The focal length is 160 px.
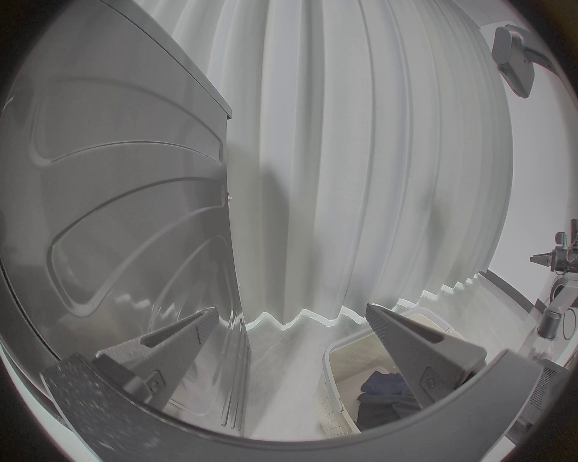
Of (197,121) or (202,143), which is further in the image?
(202,143)

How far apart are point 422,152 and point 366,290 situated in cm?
67.6

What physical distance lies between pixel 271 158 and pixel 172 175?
0.40 metres

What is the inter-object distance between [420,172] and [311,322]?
2.873 feet

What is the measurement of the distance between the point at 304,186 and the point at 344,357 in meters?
0.52

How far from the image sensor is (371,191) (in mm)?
573

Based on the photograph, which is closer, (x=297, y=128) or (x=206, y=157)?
(x=206, y=157)

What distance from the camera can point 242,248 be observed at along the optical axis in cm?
54.3

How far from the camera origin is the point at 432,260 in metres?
0.67

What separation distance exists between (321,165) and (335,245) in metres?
0.31

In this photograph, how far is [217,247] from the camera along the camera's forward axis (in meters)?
0.28

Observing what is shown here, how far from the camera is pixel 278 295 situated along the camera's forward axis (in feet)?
2.10

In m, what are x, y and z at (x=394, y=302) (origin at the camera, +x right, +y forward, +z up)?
(0.597, 0.732, -0.401)

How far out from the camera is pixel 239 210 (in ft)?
1.63

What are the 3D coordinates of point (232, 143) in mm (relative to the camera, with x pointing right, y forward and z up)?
(-164, 412, 259)

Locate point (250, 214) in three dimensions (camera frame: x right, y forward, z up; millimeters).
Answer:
(-133, 538, 58)

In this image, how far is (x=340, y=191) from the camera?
0.53 m

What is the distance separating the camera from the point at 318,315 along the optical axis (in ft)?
2.48

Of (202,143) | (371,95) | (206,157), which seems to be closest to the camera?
(202,143)

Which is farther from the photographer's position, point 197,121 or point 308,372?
point 308,372

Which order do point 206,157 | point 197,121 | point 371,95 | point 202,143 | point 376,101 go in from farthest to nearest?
point 376,101
point 371,95
point 206,157
point 202,143
point 197,121

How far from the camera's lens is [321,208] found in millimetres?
591

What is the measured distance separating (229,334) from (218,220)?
0.854ft
